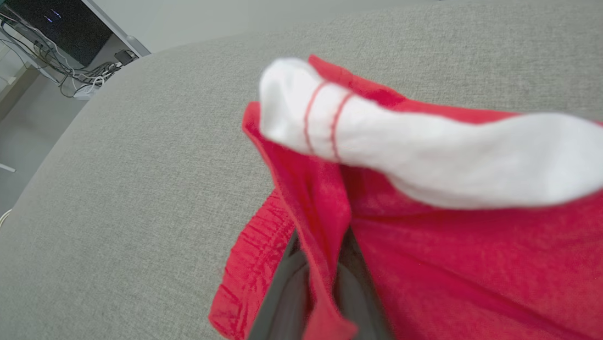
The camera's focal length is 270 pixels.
what is distance of the point at (76, 230) to the camera
Give it in centimeters.
26.1
At what distance from the camera does the point at (119, 272) appear, in centimeters?
20.6
which of the point at (92, 292) and the point at (206, 85) does the camera see from farther away
point at (206, 85)
Is the point at (196, 262) at less than 9 centimetres from the camera? Yes or no?
No.
